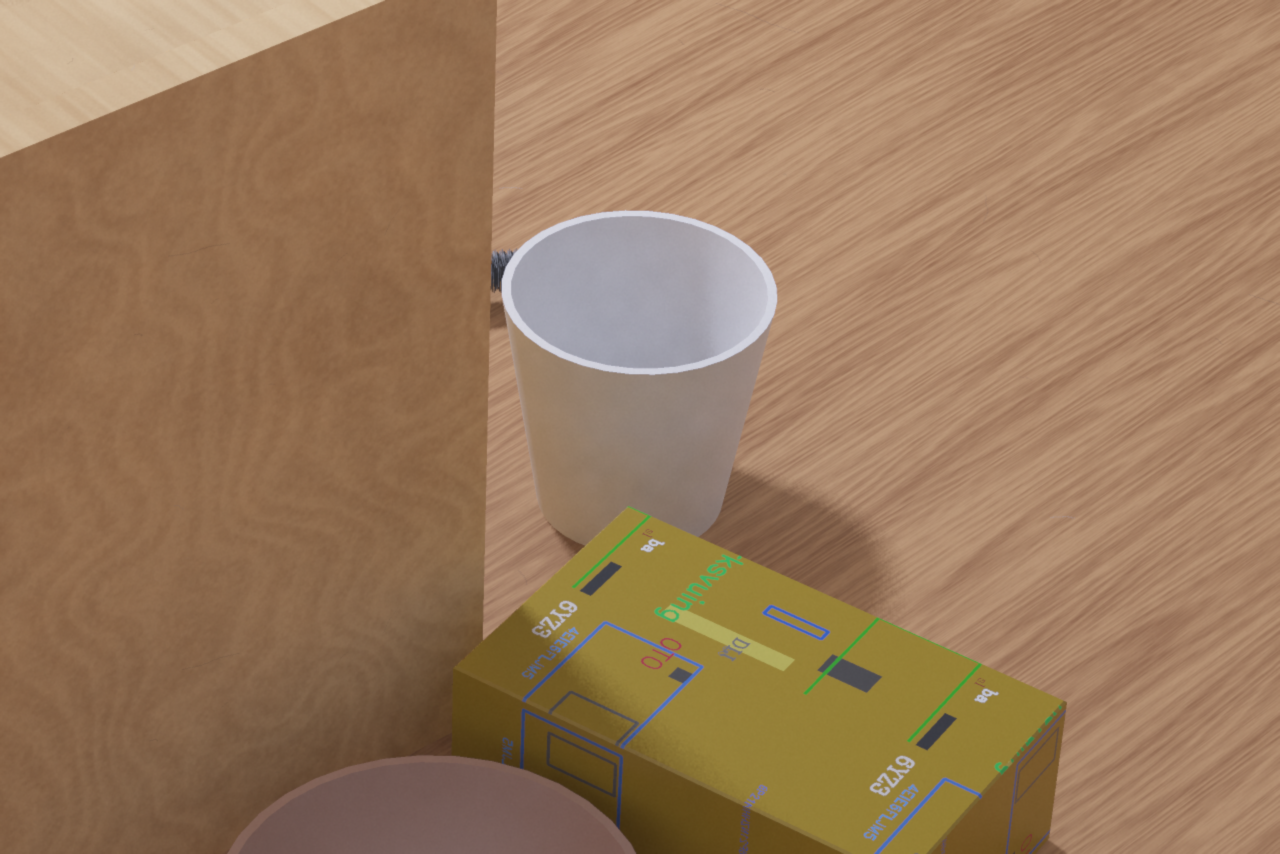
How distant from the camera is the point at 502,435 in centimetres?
152.2

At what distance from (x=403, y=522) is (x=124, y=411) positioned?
0.437 feet

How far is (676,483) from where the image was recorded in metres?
1.453

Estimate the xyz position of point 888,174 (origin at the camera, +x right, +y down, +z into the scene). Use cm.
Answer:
(9.3, -9.5, 165.6)

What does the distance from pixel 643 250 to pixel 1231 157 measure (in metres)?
0.295

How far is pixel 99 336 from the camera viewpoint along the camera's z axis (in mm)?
1202

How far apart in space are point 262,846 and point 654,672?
0.429 feet

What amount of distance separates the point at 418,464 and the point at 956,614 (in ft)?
0.733

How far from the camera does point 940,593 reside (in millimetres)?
1465

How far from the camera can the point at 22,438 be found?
3.944 ft

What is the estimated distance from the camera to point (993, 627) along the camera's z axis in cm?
145.2

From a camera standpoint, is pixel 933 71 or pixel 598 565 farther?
pixel 933 71

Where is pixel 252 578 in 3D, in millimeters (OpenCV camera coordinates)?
(-114, 45, 1297)

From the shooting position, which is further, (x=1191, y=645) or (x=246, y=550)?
(x=1191, y=645)

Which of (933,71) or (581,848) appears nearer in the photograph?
(581,848)

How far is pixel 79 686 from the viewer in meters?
1.270

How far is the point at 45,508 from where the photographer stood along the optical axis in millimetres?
1222
